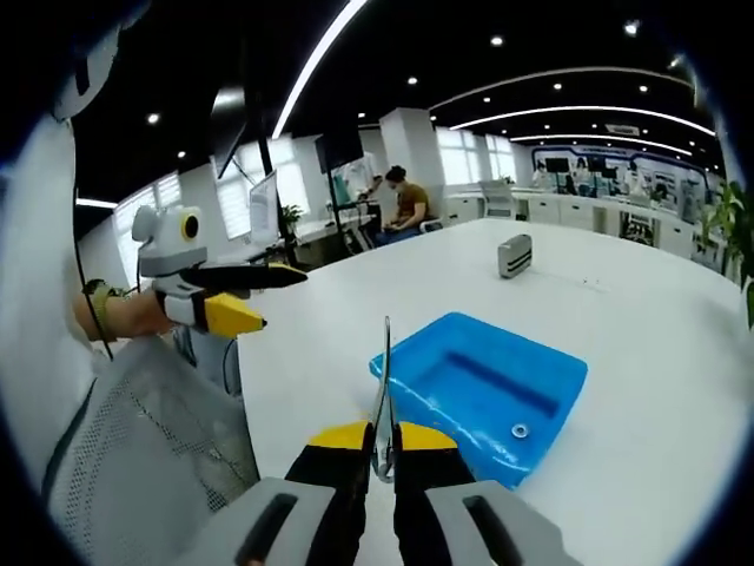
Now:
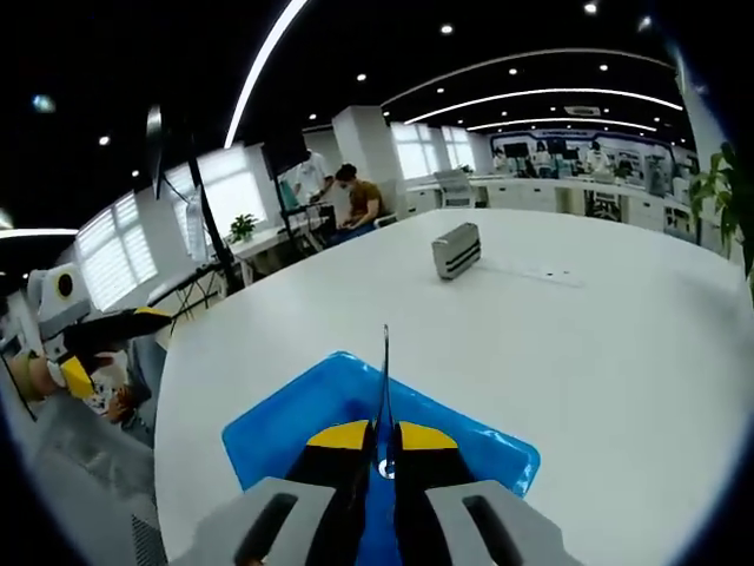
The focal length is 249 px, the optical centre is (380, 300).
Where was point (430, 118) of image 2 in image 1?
[475, 126]
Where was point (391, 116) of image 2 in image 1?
[438, 120]
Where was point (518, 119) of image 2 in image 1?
[561, 133]
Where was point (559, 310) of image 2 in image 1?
[591, 307]
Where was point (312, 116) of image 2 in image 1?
[361, 114]
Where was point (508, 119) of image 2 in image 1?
[550, 133]
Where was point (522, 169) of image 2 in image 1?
[562, 184]
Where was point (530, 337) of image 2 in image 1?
[571, 322]
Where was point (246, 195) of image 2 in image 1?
[292, 186]
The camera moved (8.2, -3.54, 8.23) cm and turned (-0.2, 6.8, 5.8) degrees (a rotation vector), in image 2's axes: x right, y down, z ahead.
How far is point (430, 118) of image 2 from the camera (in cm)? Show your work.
Match in image 1: (475, 126)
Lens distortion: too large to triangulate
Depth by eye ≈ 452.0 cm
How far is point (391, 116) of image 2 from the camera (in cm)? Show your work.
Match in image 1: (438, 120)
Lens distortion: too large to triangulate
Depth by eye ≈ 411.6 cm
